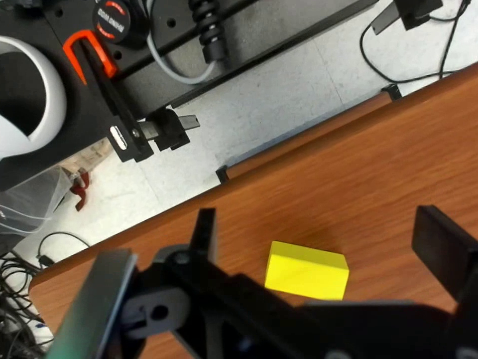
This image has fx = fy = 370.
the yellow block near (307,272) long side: 7 cm
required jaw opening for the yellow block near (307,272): 4 cm
